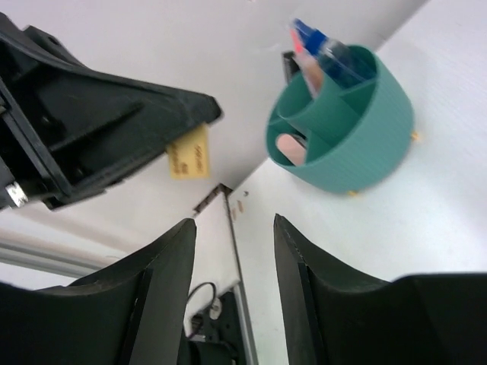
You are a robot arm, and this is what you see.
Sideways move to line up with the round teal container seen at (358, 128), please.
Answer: Probably 10.4 centimeters right.
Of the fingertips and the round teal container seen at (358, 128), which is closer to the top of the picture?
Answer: The round teal container seen at (358, 128) is closer to the top edge than the fingertips.
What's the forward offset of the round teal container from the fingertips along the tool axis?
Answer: Around 12.3 centimeters to go.
